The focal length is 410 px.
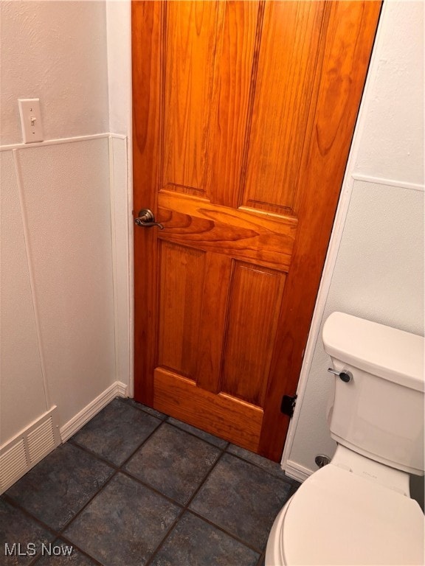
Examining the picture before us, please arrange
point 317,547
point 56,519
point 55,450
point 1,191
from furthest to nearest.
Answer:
point 55,450
point 56,519
point 1,191
point 317,547

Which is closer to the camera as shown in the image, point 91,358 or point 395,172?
point 395,172

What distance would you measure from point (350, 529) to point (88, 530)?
86cm

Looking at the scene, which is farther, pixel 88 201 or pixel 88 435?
pixel 88 435

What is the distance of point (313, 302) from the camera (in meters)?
1.34

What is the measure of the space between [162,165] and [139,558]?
1.28m

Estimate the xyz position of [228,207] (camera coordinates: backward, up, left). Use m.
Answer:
(-1.36, 0.25, -0.05)

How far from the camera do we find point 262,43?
1138mm

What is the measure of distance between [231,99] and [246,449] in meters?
1.33

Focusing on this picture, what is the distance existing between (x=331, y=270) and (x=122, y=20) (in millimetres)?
1018

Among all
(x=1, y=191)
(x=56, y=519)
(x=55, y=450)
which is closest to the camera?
(x=1, y=191)

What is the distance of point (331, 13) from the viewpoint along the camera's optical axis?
103cm

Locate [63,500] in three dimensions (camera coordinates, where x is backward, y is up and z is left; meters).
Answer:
(-1.45, -0.77, 0.53)

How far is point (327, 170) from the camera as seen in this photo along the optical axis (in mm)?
1167

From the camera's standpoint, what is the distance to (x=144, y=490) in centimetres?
151

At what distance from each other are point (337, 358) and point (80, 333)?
3.20ft

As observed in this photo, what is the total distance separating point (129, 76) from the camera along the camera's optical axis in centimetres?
135

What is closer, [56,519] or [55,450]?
[56,519]

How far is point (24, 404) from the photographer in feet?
4.74

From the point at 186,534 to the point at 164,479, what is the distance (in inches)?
8.9

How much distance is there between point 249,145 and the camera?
4.15 feet

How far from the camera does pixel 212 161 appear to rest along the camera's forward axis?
133 centimetres

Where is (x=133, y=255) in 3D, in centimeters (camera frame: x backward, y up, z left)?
(-161, 11, 31)
